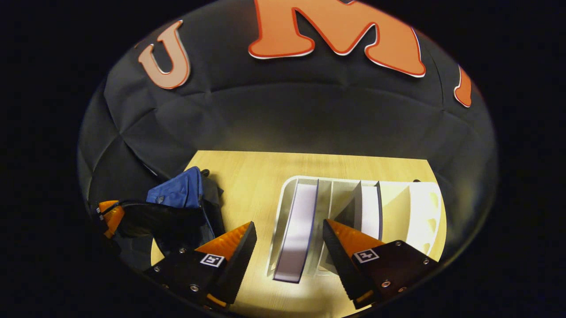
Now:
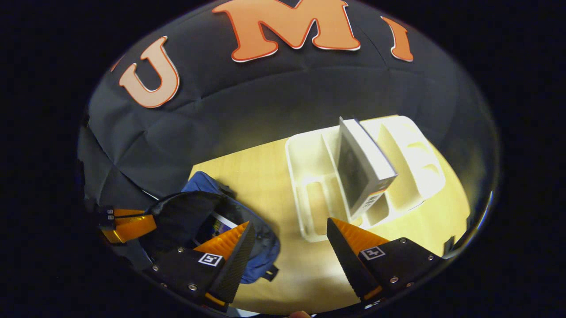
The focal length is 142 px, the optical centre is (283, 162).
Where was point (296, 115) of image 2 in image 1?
[317, 134]
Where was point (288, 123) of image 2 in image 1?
[307, 139]
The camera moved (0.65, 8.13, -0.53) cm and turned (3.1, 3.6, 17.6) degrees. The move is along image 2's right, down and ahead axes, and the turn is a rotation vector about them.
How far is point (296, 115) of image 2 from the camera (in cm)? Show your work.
In image 1: (317, 134)
Lens distortion: too large to triangulate
Depth ≈ 47.8 cm
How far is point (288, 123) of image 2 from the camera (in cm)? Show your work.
In image 1: (307, 139)
Lens distortion: too large to triangulate
Depth ≈ 50.6 cm
